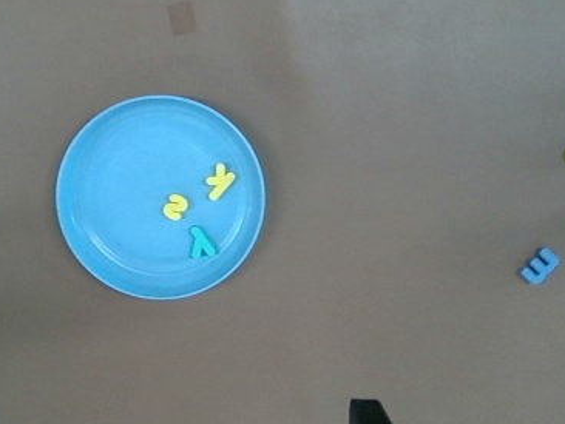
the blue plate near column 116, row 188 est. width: 7.9 in
